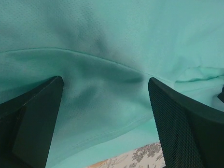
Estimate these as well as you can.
Q1. What's the fingertip-to-target distance if the target is the shirt at (100, 37)? Give it in mm. Answer in JSON.
A1. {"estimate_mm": 34}

